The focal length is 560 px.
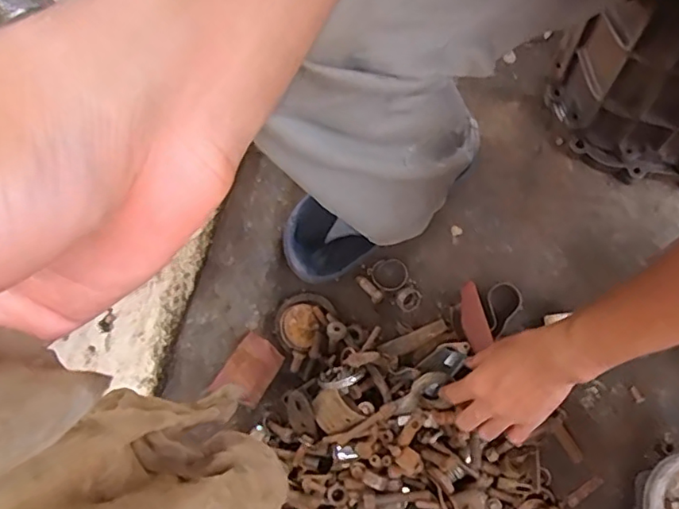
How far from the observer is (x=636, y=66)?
1.730ft

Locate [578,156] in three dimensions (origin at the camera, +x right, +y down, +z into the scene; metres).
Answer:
(0.292, -0.119, 0.668)

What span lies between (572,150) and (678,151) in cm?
11.5

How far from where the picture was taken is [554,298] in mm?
636

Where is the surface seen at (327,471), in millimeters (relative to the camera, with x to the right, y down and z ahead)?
(-12, 233, 598)

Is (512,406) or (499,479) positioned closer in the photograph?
(512,406)

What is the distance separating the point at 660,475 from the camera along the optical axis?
478 mm

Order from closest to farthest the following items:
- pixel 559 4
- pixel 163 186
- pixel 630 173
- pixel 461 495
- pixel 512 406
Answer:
pixel 163 186 < pixel 559 4 < pixel 512 406 < pixel 461 495 < pixel 630 173

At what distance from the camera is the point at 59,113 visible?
0.369 feet

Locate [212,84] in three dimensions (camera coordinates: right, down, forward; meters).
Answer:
(-0.030, -0.040, 0.138)

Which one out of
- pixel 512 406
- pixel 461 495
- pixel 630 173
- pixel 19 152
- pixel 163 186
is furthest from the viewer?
pixel 630 173

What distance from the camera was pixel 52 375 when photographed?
13.6 centimetres

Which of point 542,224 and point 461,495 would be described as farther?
point 542,224

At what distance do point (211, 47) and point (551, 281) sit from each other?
1.918 ft

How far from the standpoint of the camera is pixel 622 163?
64.6cm

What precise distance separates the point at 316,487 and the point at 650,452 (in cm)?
36.6

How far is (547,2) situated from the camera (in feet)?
1.136

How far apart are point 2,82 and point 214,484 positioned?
0.665 ft

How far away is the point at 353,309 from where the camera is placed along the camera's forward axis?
0.654 meters

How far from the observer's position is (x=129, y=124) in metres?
0.122

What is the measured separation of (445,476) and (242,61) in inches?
20.46

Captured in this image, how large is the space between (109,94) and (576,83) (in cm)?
63.8

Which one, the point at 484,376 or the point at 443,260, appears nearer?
the point at 484,376
